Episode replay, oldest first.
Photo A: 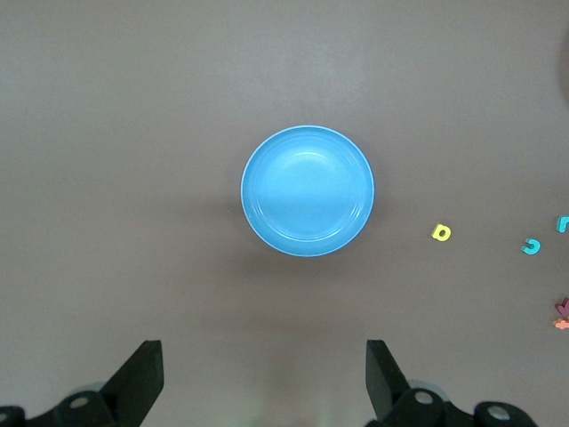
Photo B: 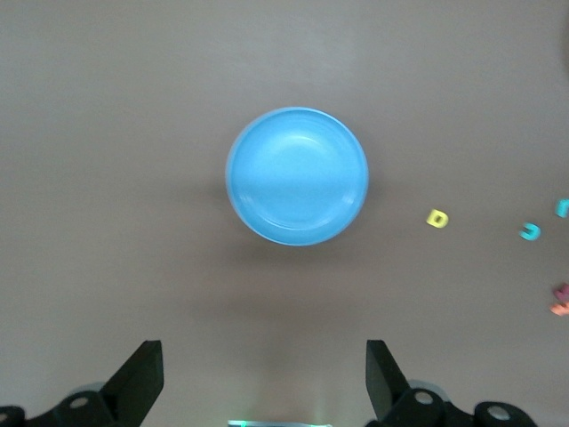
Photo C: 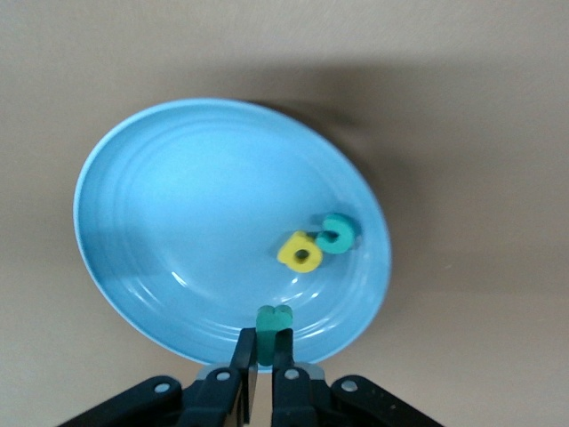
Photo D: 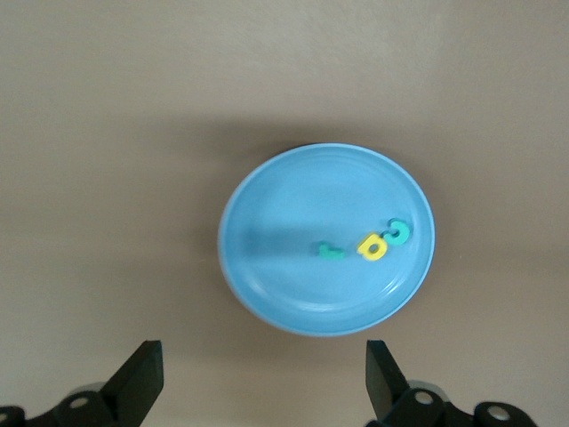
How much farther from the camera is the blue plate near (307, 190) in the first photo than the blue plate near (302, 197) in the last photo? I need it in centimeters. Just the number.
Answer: 20.7
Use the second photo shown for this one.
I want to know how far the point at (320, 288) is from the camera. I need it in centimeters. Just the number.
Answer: 55.6
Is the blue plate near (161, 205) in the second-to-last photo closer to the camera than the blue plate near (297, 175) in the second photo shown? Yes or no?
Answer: Yes.
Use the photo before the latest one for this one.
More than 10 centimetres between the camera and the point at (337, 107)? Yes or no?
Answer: Yes.
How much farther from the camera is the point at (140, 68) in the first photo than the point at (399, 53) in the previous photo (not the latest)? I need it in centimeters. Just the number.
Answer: 32.5
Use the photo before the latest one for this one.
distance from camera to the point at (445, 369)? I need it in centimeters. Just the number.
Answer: 26.4
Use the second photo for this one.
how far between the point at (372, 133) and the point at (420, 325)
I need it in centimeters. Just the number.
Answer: 32.5
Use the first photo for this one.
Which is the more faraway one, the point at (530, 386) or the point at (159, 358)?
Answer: point at (530, 386)
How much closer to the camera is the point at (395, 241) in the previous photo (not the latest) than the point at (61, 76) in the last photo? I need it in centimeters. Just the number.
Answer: 6.9
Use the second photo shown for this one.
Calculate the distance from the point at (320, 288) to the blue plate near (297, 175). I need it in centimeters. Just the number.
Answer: 18.8
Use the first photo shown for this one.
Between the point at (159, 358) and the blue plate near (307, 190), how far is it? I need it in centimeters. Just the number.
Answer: 40.3
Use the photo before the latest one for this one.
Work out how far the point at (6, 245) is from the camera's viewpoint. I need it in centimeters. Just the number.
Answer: 26.5
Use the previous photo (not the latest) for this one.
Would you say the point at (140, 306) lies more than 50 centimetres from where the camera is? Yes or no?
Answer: No.
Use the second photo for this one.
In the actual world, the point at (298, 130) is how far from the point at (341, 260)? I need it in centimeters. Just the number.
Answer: 21.1
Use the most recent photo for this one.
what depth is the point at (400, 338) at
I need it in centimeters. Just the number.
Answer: 38.4
